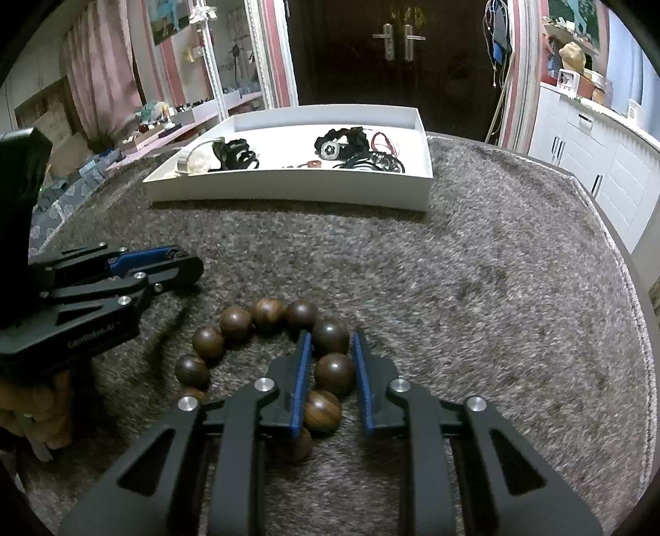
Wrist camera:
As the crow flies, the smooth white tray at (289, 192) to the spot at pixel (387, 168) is 3.9 inches.
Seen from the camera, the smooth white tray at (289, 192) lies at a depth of 8.4 inches.
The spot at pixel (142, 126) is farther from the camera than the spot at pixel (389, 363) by 37.1 inches.
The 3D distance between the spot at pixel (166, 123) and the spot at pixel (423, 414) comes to 70.6 inches.
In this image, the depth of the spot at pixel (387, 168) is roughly 9.1 inches.
